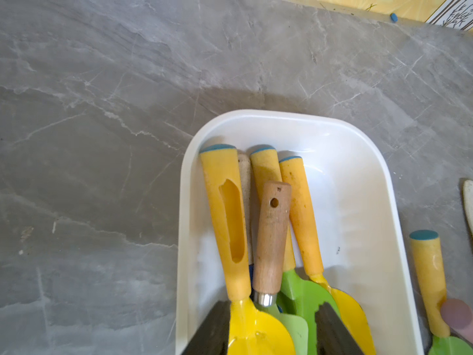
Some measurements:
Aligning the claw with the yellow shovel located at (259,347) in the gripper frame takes 0.006 m to the left and 0.083 m down.
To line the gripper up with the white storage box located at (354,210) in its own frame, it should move 0.084 m to the right and 0.024 m down.
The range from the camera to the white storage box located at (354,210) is 0.213 m.
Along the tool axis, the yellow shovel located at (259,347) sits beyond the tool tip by 0.033 m.
